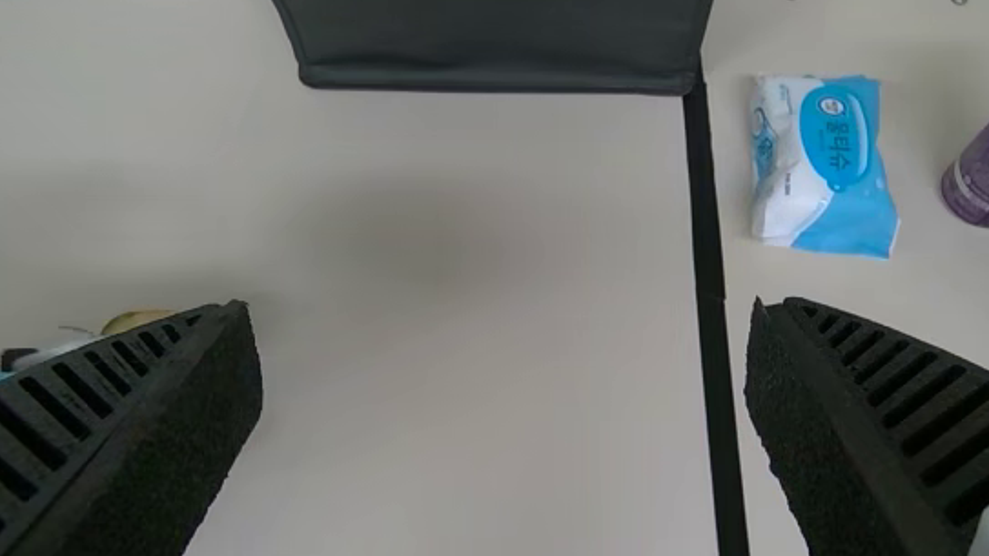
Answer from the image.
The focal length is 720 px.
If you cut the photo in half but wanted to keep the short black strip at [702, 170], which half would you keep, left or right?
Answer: right
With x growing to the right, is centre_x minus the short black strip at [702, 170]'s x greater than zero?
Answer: no
